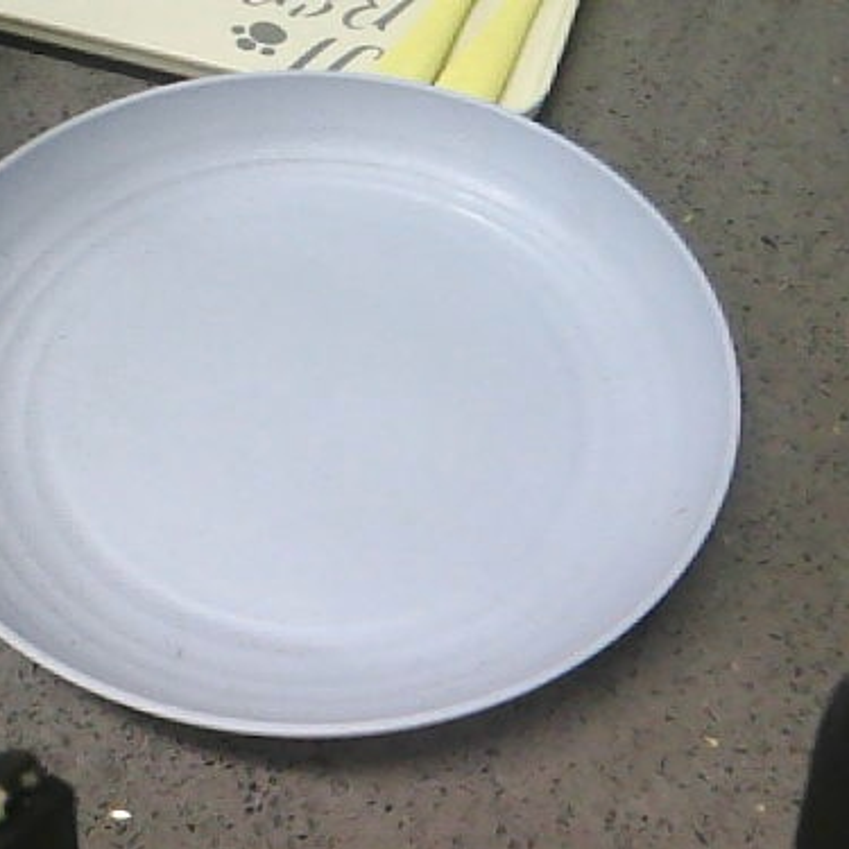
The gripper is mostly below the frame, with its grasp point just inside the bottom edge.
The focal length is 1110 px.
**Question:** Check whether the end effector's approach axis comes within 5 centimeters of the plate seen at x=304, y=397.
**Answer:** Yes

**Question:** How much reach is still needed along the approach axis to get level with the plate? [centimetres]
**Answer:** 21.5 centimeters

